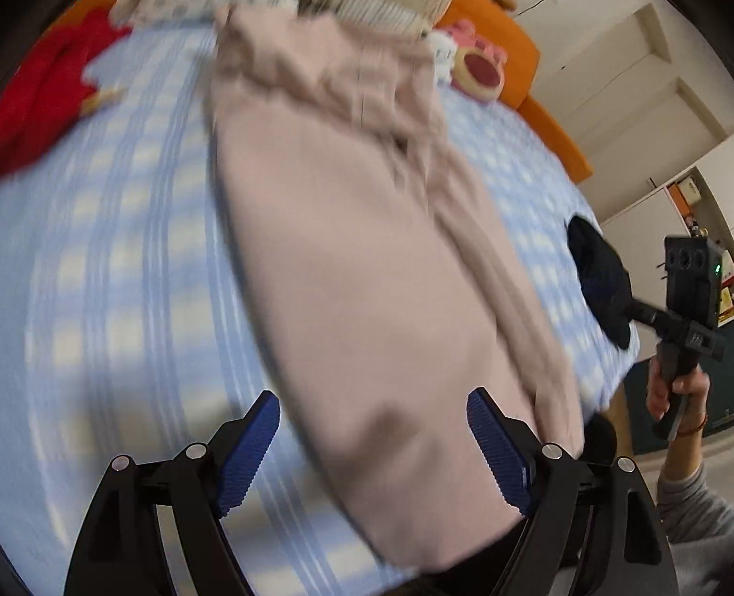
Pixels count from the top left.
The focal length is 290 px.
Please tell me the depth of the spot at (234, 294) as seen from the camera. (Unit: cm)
I'd say 13.8 centimetres.
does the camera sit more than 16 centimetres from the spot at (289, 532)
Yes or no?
no
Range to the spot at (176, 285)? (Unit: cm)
The depth is 12.5 centimetres.
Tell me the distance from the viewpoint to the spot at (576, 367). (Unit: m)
Estimated at 0.279 metres.
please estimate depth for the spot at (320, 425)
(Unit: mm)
I'd estimate 129 millimetres.
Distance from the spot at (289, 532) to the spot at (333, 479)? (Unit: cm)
Around 3.7 centimetres, point to point.
